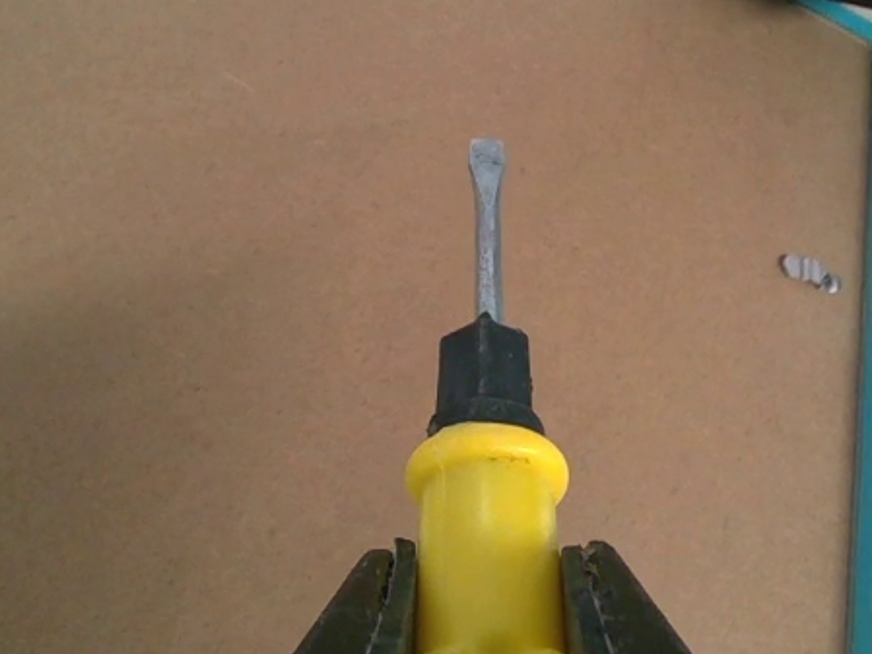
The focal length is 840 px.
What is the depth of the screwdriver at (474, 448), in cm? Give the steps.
True span ≈ 1.6 cm
Edge pixels: (416, 449), (556, 448)
Span in the image = √((556 - 416)² + (449 - 448)²) = 140 px
Depth = focal length · true span / span in the image = 840 · 1.6 / 140 = 9.6 cm
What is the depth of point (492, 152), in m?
0.15
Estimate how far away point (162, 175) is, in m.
0.21
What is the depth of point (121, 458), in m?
0.18
